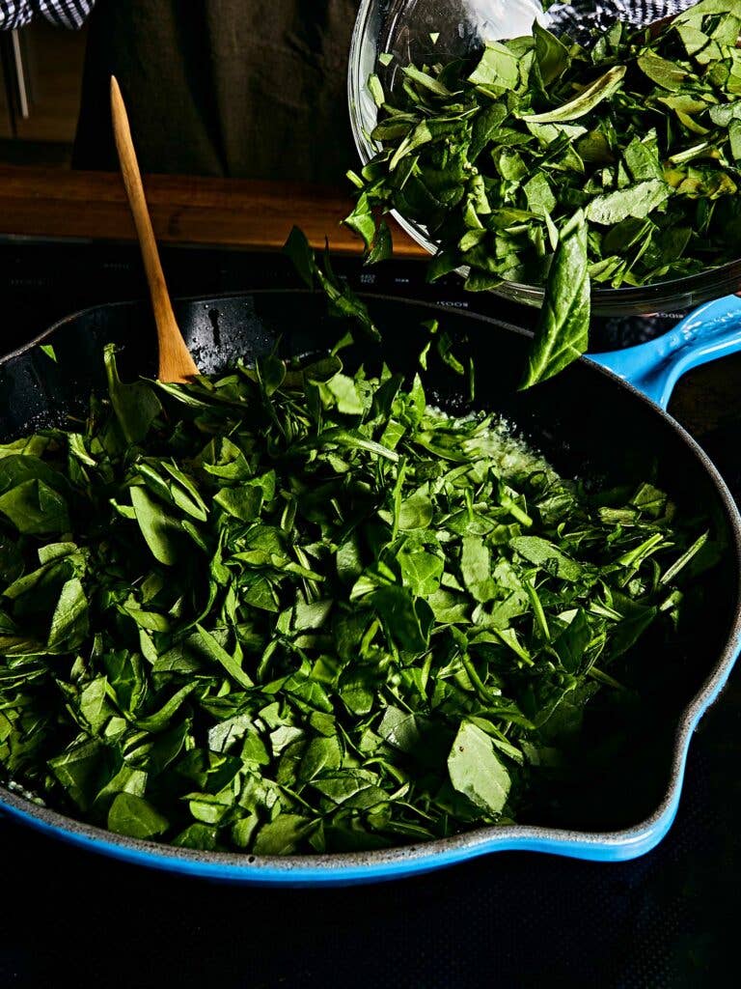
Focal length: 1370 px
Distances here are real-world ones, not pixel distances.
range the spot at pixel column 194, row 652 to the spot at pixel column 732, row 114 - 42.2 cm
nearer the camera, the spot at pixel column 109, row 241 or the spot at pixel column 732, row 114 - the spot at pixel column 732, row 114
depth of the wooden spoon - 89.6 cm
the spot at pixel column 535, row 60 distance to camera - 80.2 cm
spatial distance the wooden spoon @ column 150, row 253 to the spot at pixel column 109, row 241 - 14.1 cm
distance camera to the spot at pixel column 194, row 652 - 71.0 cm
